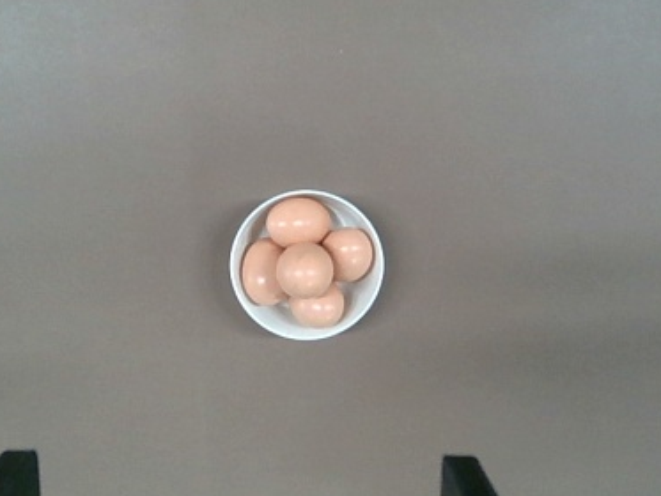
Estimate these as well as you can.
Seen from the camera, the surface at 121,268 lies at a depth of 57.2 cm.
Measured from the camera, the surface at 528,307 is 59.6 cm away.
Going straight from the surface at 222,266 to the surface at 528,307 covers 26.3 cm.
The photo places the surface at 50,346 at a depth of 58.3 cm.
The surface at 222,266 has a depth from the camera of 57.6 cm.
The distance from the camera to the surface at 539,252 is 58.7 cm.
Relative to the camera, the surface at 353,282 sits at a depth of 55.5 cm.
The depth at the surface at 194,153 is 55.6 cm.
